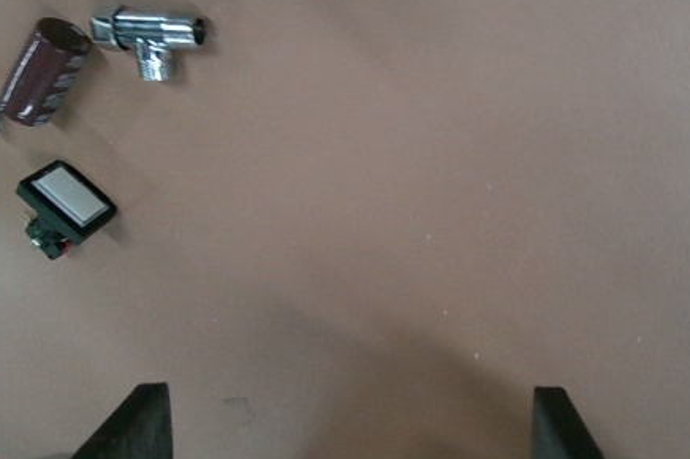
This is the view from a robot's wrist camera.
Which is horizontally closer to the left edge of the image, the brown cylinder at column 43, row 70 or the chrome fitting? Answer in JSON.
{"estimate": "the brown cylinder"}
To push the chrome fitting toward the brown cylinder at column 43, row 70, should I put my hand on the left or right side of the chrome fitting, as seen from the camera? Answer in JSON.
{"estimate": "right"}
